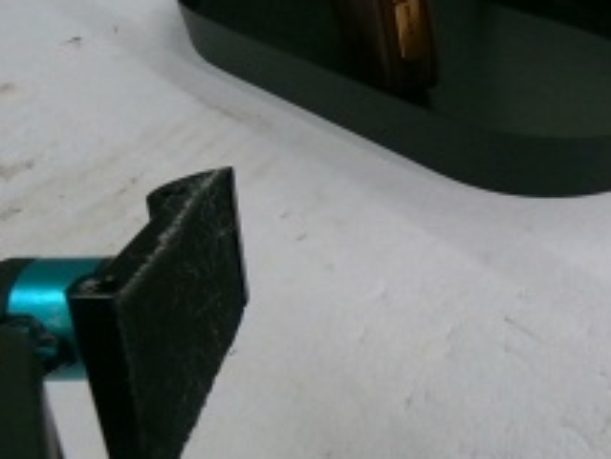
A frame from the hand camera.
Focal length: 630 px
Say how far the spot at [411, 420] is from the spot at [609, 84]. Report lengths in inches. roughly 7.5 in
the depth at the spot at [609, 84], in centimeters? roughly 27.2 cm
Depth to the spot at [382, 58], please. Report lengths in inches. roughly 10.1 in
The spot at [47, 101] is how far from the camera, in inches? roughly 13.4 in
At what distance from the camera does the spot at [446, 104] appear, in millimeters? roughly 282 mm
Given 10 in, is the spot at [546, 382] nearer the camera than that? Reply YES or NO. YES
